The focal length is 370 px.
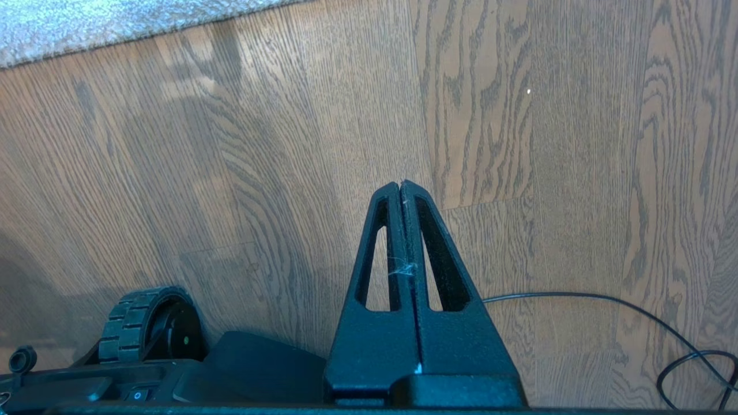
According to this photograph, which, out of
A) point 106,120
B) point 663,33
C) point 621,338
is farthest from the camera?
point 621,338

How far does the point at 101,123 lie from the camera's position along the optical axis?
44.5cm

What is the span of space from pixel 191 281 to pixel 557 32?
0.57 metres

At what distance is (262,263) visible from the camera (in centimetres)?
52.5

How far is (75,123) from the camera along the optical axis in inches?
17.51

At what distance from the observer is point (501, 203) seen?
480mm

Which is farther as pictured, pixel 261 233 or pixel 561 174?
pixel 261 233

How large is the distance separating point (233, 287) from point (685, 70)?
2.075 feet

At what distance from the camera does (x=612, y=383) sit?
62.0cm

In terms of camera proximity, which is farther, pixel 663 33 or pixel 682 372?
pixel 682 372

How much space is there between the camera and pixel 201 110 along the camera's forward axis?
0.44 metres

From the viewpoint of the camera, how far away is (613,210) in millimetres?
485

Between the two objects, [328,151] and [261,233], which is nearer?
[328,151]

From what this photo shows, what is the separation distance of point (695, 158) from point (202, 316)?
0.71 m

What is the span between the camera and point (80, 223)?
1.651 feet

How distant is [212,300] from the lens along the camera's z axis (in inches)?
21.78

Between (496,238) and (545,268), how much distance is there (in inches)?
3.56

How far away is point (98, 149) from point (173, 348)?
0.28 meters

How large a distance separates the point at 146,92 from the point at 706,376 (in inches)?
36.94

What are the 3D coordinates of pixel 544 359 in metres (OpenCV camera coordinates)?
(0.280, 0.239, 0.595)

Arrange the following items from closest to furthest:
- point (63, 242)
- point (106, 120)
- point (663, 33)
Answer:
point (663, 33)
point (106, 120)
point (63, 242)

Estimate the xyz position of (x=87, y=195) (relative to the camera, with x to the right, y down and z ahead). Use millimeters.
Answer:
(-373, -21, 485)

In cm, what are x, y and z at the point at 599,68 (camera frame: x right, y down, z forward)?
(25.7, -16.1, 41.2)
